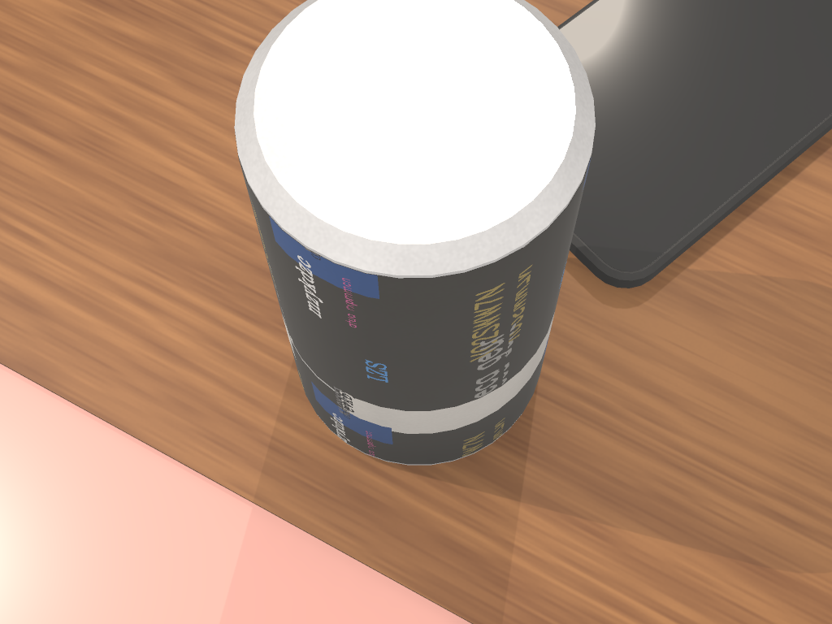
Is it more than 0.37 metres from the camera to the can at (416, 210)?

No

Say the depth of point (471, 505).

0.313 metres

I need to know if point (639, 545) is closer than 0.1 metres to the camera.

No

